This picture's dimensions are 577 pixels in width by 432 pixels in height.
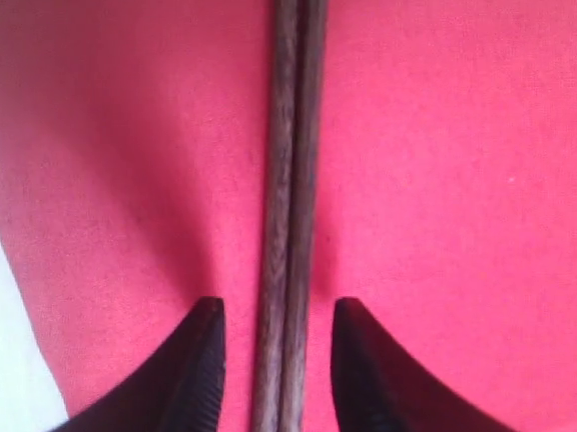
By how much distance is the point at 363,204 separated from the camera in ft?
0.45

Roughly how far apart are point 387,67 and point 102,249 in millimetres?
90

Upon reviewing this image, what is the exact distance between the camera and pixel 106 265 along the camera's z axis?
0.443 ft

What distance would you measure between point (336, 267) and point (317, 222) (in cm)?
1.4

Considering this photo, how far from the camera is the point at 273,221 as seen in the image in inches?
5.25

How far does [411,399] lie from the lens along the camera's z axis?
0.252 ft

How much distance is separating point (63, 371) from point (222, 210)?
65 millimetres

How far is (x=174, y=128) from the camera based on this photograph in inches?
5.02

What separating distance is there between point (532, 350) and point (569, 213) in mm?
42

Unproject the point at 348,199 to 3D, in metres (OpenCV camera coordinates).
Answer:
(0.016, -0.005, 0.136)

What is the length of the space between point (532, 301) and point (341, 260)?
5.8cm

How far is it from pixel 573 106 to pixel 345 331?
0.297 feet

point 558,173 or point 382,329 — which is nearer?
point 382,329

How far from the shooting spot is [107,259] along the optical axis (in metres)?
0.14

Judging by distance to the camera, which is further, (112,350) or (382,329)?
(112,350)

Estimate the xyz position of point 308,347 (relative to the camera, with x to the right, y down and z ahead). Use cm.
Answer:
(0.6, 3.9, 14.8)

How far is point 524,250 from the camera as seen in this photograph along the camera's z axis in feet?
0.47

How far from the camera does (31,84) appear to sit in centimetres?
12.2

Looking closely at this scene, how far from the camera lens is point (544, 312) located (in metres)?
0.15

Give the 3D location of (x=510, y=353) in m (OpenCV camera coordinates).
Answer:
(0.066, 0.041, 0.152)
